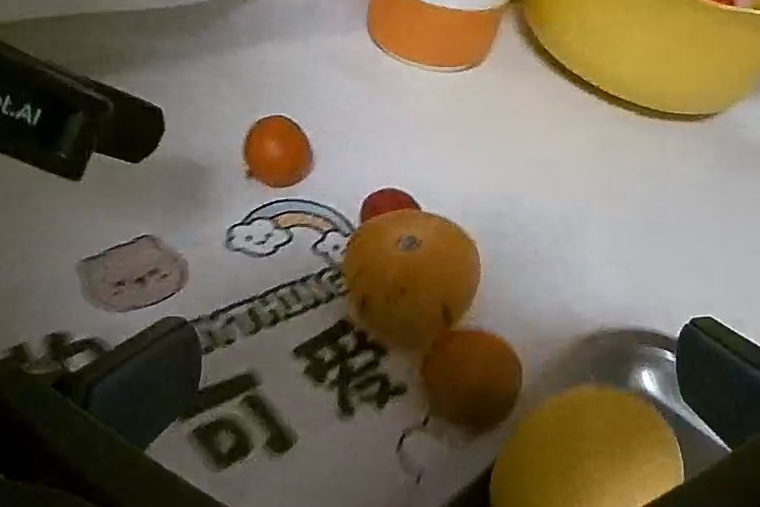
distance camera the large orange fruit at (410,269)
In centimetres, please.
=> Depth: 24.0 centimetres.
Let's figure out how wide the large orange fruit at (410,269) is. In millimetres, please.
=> Around 45 millimetres, I'd say.
